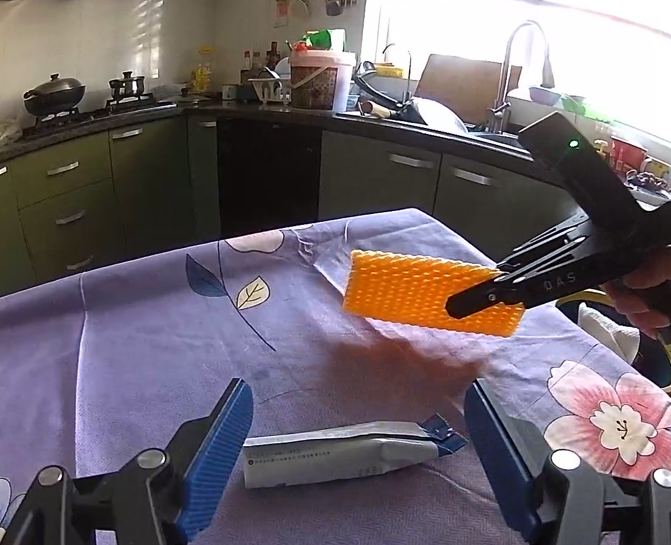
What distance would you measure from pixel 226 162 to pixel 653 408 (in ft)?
5.072

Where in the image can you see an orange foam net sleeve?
[410,293]

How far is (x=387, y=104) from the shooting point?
1.117 metres

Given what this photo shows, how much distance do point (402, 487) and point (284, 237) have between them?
0.282 meters

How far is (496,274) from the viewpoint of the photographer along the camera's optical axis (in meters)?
0.260

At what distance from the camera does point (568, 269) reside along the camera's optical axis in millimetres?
183

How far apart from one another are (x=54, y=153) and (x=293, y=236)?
140.0 centimetres

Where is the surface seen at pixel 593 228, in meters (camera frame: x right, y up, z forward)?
(0.164, 0.031, 0.196)

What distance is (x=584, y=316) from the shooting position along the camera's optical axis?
16.14 inches

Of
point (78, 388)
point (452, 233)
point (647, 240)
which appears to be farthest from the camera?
point (452, 233)

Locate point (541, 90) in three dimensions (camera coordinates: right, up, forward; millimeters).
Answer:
(722, 668, 1072)

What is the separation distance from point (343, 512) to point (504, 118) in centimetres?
126.7

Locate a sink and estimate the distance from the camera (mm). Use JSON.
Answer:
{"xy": [500, 132], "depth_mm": 1108}

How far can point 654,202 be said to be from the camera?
0.591 m

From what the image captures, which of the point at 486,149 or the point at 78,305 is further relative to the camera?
the point at 486,149

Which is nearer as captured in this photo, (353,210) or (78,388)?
(78,388)

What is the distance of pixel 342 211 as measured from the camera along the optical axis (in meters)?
1.135

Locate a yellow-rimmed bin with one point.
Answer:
(658, 344)

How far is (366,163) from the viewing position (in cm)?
101.2

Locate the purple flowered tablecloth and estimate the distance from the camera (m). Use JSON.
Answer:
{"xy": [119, 344], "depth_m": 0.264}

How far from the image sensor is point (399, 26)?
1403 millimetres
